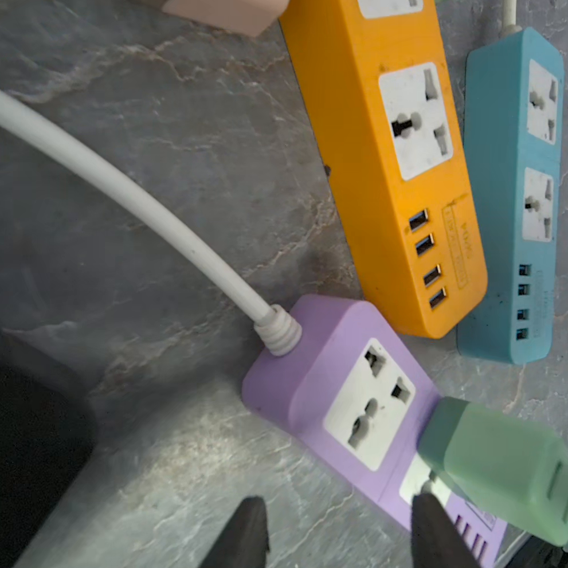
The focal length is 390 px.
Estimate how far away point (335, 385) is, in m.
0.12
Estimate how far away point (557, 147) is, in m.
0.21
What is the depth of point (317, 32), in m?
0.13
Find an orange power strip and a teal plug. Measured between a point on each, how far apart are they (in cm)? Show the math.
Orange power strip: pixel (361, 24), depth ≈ 12.3 cm
Teal plug: pixel (502, 461), depth ≈ 12.9 cm
Gap across the image ≈ 14.0 cm
Depth gap = 12.9 - 12.3 = 0.6 cm
Total distance = √(gap across the image² + depth gap²) = √(14.0² + 0.6²) = 14.0 cm
